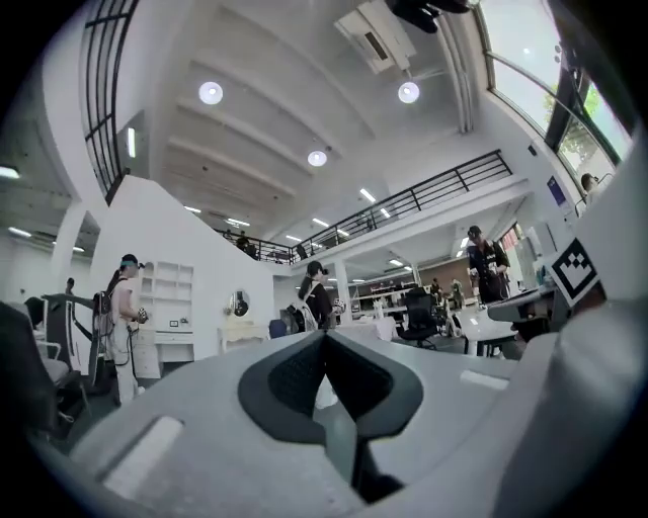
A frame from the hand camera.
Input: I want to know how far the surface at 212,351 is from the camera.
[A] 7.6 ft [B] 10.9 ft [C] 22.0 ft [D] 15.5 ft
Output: A
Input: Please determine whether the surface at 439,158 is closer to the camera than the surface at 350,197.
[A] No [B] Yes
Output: B
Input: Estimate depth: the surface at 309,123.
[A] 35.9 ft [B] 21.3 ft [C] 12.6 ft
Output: C
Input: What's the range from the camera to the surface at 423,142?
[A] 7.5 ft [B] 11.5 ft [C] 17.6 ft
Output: B
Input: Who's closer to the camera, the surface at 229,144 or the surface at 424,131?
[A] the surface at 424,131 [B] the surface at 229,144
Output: A
